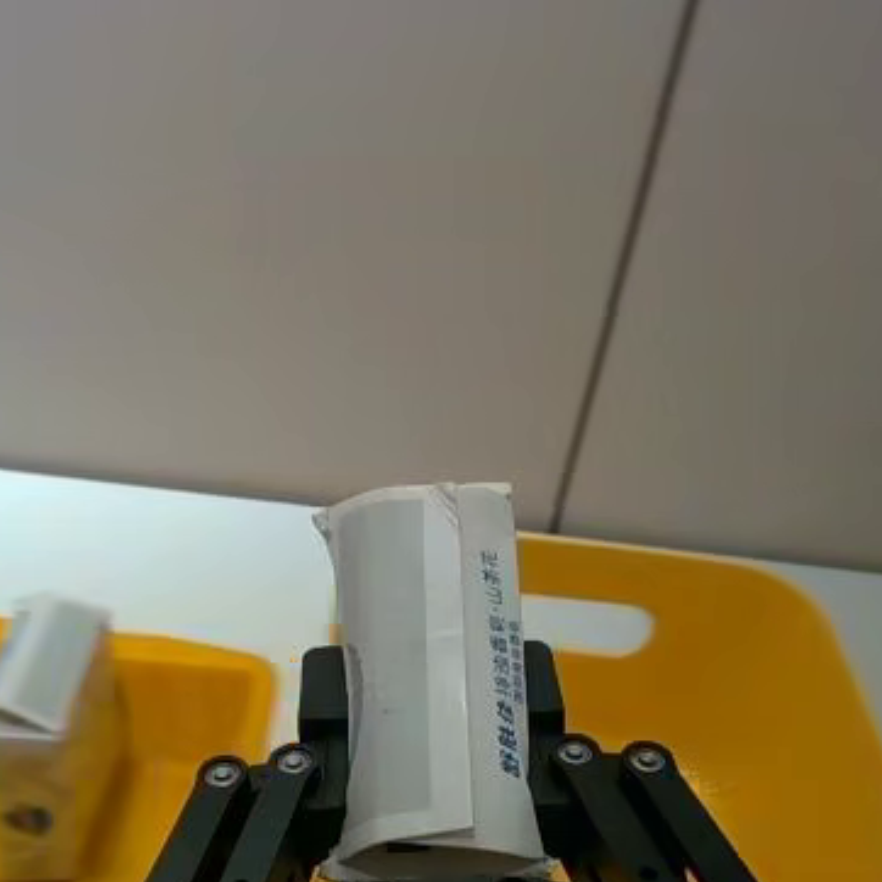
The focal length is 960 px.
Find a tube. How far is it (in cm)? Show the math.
Location: (427, 673)
Opposite edges: (346, 686), (524, 676)
Apparent size = sqrt((524 - 346)**2 + (686 - 676)**2) = 178 px
Real size ~ 2.9 cm
Depth = focal length * real size / apparent size = 960 * 2.9 / 178 = 15.6 cm
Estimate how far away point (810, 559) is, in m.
0.60
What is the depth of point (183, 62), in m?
0.44
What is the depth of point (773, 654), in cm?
42.0
